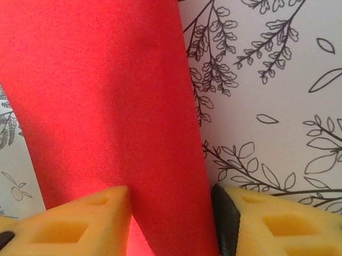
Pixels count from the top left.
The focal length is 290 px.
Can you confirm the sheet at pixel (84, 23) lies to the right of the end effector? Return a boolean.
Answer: false
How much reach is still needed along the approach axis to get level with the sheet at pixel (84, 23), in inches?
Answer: about 0.8 in
